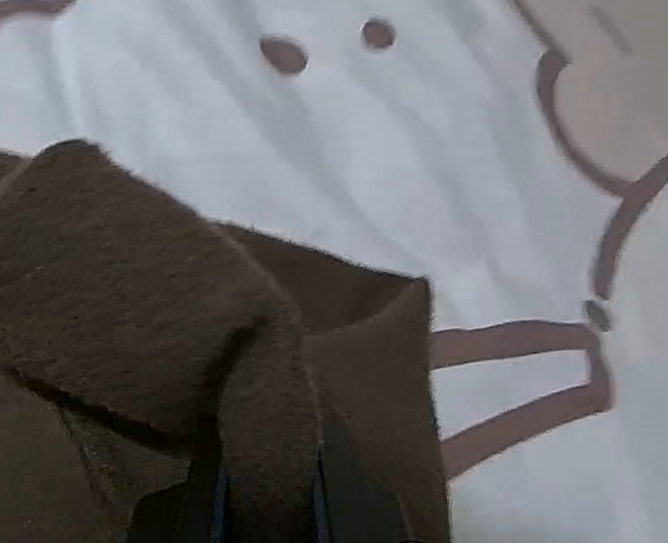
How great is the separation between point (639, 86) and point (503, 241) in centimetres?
15.3

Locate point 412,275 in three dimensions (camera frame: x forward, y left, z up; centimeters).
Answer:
(18.6, -2.4, -0.1)

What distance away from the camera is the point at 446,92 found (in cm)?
22.5

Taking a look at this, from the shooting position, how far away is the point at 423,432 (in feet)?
0.488

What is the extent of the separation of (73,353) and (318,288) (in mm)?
75

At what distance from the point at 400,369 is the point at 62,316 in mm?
87

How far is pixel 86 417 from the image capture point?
112mm

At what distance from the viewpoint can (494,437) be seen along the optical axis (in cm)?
17.4

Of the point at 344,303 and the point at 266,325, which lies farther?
the point at 344,303

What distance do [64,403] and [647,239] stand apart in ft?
0.728

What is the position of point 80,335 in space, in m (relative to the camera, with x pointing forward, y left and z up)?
(0.097, 0.042, -0.011)

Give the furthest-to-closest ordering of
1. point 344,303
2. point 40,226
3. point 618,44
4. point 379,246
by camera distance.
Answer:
point 618,44 > point 379,246 > point 344,303 > point 40,226

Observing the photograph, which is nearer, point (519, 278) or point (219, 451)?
point (219, 451)

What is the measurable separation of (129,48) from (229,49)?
0.034m

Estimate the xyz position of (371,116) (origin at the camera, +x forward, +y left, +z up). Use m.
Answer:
(0.207, -0.013, 0.052)

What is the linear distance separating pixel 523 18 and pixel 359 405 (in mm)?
211

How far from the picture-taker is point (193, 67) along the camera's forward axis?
0.626 ft

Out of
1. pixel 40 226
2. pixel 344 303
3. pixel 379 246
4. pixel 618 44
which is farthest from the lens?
pixel 618 44

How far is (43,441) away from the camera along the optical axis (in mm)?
109

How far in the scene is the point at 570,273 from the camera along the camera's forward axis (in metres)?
0.210

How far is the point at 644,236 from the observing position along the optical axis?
23.4 cm

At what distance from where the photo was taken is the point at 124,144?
0.565 feet

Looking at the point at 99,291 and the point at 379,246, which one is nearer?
the point at 99,291
